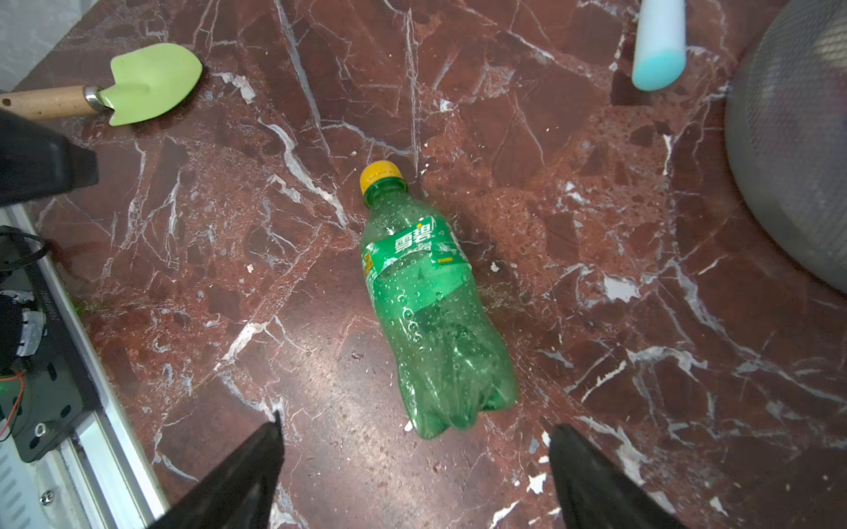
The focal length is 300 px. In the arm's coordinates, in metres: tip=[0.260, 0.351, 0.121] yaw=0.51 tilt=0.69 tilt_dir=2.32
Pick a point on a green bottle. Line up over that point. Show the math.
Green bottle: pixel (457, 379)
Going straight down, the gripper lands at: (429, 401)
Error right in the picture ≈ 0.013 m
Error up in the picture ≈ 0.010 m
Picture right, in the arm's axes = (cos(yaw), sin(yaw)) = (cos(0.51), sin(0.51)) = (0.873, 0.488)
Picture up, in the arm's axes = (-sin(yaw), cos(yaw)) = (-0.488, 0.873)
Move = error right * picture right + error up * picture up = 0.013 * (0.873, 0.488) + 0.010 * (-0.488, 0.873) = (0.006, 0.015) m
Goal = tip + move = (0.260, 0.351) + (0.006, 0.015) = (0.266, 0.366) m
Distance to move = sqrt(0.006^2 + 0.015^2) = 0.016 m
Lined up before moving (within 0.02 m)? 0.016 < 0.02, so yes
